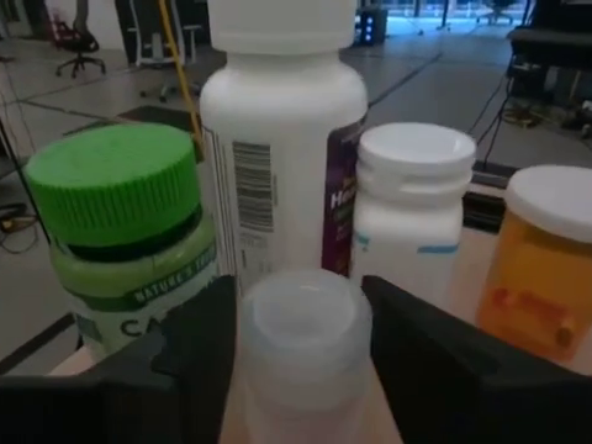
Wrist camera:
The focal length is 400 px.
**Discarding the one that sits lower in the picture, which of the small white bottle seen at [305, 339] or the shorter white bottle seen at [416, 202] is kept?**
the shorter white bottle

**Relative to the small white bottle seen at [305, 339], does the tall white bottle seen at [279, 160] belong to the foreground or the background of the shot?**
the background

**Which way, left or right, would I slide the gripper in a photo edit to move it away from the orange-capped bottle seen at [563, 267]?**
left

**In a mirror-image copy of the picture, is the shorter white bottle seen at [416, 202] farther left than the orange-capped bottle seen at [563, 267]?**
no

